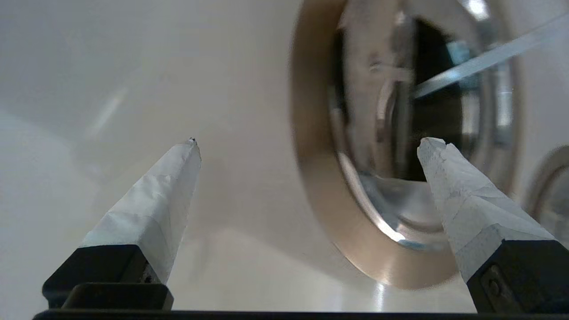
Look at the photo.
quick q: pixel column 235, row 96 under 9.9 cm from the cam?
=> nope
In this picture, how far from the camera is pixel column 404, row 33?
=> 22.6 cm
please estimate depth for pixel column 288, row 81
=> 18.1 cm
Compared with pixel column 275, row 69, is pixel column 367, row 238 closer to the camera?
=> nope
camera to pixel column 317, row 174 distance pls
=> 19.4 cm
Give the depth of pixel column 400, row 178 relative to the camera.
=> 23.0 cm
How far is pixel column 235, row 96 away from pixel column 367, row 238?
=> 14.0 cm
